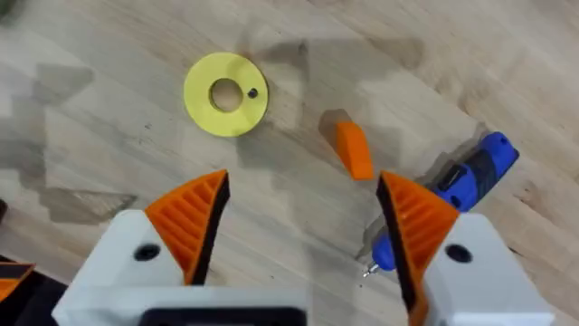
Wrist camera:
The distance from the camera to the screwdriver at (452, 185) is 14.8 inches.
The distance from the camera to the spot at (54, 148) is 14.8 inches.
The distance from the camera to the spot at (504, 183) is 16.4 inches.
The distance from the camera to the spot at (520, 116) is 15.4 inches.
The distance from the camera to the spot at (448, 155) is 15.8 inches.
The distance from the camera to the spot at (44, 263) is 16.5 inches.
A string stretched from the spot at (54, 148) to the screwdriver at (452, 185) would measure 17.9 inches.
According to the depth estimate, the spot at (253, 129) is 15.0 inches from the camera.
